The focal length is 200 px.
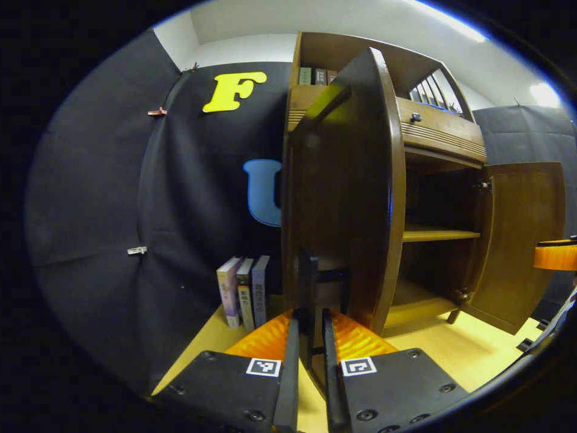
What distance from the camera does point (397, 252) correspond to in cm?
9.7

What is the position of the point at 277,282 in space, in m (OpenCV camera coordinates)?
(-0.053, 0.325, 0.794)

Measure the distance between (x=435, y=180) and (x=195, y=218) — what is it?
99.4 cm

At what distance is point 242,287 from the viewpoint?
0.495 m

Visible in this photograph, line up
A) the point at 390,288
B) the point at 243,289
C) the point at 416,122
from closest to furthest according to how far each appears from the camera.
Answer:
the point at 390,288, the point at 416,122, the point at 243,289

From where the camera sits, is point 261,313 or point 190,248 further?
point 190,248

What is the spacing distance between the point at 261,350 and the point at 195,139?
0.897 meters

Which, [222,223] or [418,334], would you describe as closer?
[418,334]

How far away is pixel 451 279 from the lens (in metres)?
0.452

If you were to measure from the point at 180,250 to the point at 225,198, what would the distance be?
0.337m

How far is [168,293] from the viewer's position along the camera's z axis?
0.733 m

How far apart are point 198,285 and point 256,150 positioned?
735 mm

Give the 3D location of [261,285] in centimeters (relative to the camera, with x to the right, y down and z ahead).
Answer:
(-8.1, 22.1, 51.2)

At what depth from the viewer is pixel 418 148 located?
34.1 centimetres

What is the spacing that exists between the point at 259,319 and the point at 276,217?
1.461 ft

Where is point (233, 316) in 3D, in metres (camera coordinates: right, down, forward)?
(-0.184, 0.357, 0.519)

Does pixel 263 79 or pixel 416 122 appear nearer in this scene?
pixel 416 122

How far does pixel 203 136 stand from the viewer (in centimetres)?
72.9

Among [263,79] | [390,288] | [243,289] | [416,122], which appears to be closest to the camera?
[390,288]

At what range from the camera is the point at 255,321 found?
1.730 feet

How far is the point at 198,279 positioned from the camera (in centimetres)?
77.6

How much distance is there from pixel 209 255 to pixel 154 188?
0.424m

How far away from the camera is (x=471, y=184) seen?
1.225 feet
